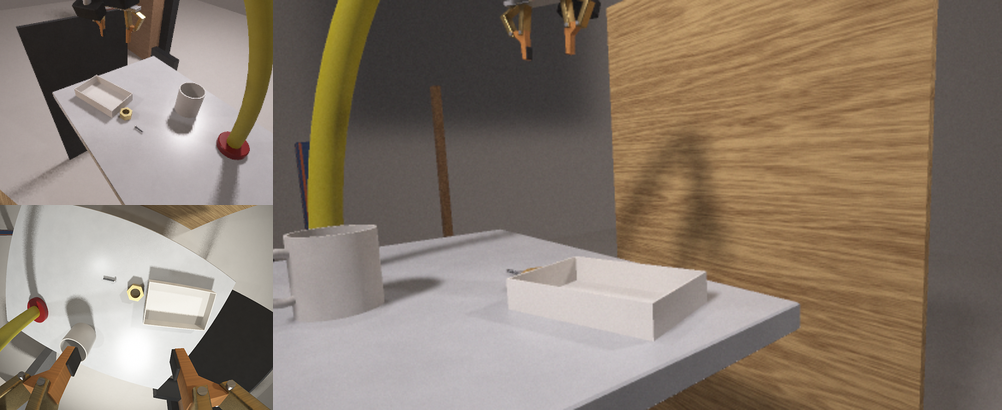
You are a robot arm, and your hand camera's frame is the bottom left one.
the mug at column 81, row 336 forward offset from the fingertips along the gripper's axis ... 22.1 centimeters
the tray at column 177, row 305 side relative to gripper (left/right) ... Right
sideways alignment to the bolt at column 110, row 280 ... Left by 6.6 centimeters
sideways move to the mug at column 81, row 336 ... Left by 14.7 centimeters
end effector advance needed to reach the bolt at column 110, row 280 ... 28.2 centimeters
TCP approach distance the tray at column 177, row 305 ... 28.1 centimeters
